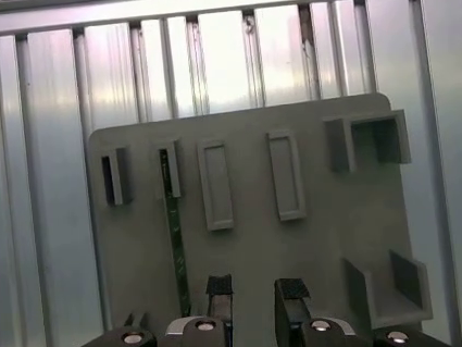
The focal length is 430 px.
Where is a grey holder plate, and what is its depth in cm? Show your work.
Pixel: (269, 206)
Edges: (103, 266), (405, 226)
Span in pixels = sqrt((405 - 103)^2 + (266 - 226)^2) = 305 px
Real span: about 20.5 cm
Distance from the camera = focal length * real span / span in pixels = 430 * 20.5 / 305 = 28.9 cm
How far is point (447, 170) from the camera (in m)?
0.301
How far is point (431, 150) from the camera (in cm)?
30.2
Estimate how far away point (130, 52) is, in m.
0.301
